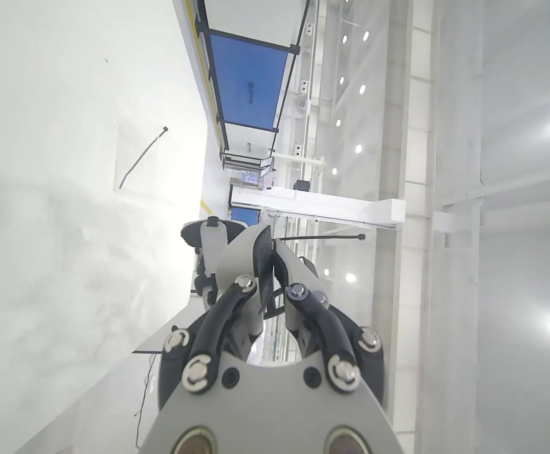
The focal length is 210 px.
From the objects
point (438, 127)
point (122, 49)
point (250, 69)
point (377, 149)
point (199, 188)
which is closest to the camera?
point (122, 49)

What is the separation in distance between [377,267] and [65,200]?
388.9 cm

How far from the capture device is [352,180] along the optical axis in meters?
4.127

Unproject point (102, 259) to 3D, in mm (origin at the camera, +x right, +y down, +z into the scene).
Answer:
(-201, 24, 230)

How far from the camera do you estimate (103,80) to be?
7.82 inches

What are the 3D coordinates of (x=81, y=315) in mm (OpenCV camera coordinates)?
(-205, 81, 204)

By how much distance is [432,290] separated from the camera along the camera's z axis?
2.761m

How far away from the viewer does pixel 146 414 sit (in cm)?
144.1

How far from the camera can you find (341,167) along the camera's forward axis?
4.491 metres

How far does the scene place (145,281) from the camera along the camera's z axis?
0.333 m

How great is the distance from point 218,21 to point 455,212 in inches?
132.12

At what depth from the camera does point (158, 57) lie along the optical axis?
0.291 m

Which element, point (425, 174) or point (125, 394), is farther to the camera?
point (425, 174)

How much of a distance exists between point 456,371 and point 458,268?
1296 mm

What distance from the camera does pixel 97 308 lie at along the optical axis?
0.227 meters

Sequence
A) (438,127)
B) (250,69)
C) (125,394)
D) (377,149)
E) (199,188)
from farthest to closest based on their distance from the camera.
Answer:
(377,149) > (438,127) > (250,69) > (125,394) > (199,188)

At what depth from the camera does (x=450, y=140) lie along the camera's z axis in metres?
2.631

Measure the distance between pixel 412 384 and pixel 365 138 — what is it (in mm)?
4282

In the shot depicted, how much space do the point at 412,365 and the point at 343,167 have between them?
3887 mm

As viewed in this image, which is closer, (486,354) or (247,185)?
(486,354)

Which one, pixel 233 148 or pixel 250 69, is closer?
pixel 250 69

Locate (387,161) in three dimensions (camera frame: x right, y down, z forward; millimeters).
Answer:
(2053, -1387, 3416)

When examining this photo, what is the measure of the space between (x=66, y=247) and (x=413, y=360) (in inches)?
154.54
